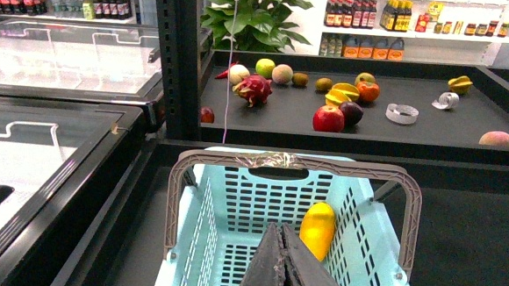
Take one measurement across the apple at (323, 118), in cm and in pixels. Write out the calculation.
Actual size ≈ 9.6 cm
Endpoints: (312, 118), (344, 118)
Size in pixels = 344 - 312 = 32 px
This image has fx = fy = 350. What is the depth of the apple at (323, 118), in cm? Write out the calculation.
Distance = focal length · actual size / size in pixels = 350 · 9.6 / 32 = 105.0 cm
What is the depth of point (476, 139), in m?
1.124
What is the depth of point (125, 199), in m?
0.712
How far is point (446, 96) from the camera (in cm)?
131.7
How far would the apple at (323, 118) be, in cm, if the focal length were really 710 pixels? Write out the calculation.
Distance = focal length · actual size / size in pixels = 710 · 9.6 / 32 = 213.0 cm
